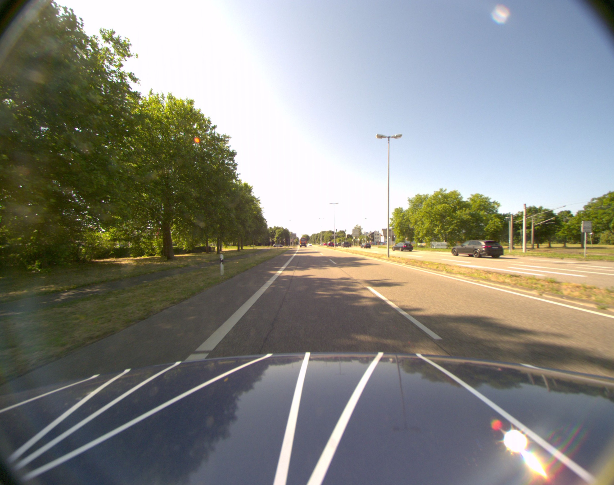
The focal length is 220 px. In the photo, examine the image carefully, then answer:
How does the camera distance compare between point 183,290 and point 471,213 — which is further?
point 471,213

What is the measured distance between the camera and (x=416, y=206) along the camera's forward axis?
66006mm

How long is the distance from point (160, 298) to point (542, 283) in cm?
1320

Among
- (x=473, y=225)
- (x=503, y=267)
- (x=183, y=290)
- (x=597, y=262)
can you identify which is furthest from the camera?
(x=473, y=225)

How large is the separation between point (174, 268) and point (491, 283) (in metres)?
18.3

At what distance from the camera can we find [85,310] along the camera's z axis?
589 centimetres

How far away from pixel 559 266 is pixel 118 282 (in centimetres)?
2519

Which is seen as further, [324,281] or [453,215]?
[453,215]

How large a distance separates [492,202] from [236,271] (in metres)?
70.1

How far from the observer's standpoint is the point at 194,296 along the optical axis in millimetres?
6875

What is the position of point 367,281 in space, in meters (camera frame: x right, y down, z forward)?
(2.46, 1.49, 8.91)

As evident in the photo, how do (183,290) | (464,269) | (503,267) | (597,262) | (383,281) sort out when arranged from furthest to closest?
(597,262), (503,267), (464,269), (383,281), (183,290)

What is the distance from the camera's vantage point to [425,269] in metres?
11.2

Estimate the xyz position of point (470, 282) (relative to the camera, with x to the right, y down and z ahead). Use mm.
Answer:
(5967, 1366, 7918)

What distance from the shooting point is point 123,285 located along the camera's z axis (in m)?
9.85

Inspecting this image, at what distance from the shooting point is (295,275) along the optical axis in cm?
1109

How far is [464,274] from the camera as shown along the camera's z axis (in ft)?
30.6

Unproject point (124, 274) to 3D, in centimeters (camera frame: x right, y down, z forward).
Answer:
(-1153, 185, 1354)

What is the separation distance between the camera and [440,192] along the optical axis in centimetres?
5066

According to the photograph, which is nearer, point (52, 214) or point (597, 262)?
point (52, 214)

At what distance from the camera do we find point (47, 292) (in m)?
8.59

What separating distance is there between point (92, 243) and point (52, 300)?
20.6 metres

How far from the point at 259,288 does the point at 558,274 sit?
44.2 feet
